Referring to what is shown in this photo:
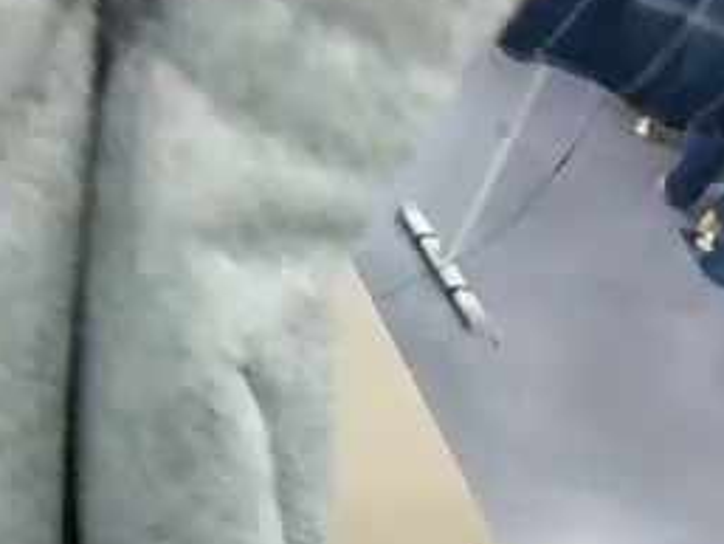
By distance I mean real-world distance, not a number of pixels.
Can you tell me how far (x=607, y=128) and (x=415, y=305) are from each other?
1.89 m

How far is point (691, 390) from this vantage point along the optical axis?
2.73 meters

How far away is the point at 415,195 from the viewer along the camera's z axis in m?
2.99

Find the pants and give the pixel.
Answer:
[54, 305]

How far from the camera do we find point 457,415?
2.27 metres

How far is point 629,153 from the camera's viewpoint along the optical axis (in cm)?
396.2

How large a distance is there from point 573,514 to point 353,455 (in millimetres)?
1551

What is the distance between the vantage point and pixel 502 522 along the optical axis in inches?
80.46

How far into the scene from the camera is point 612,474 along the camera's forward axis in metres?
2.31

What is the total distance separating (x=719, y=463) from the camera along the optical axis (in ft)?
8.20

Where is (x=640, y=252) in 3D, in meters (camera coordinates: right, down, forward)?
(0.923, -0.067, 3.294)

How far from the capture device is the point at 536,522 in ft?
6.83

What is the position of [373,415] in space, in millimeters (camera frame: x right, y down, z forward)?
(10, 108, 766)
